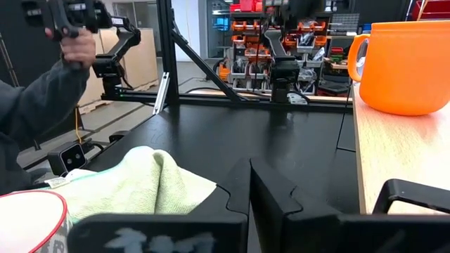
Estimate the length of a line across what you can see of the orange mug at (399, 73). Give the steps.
Actual size ~ 9.1 cm
Edge pixels: (399, 22), (399, 114)
Size in the image = 114 - 22 = 92 px
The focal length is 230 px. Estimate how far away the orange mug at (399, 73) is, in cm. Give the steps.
Depth = focal length * actual size / size in the image = 230 * 9.1 / 92 = 22.8 cm
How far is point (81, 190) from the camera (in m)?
0.313
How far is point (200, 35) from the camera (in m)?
4.899
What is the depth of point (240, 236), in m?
0.036
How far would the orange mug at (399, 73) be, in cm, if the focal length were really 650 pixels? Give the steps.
Depth = focal length * actual size / size in the image = 650 * 9.1 / 92 = 64.3 cm
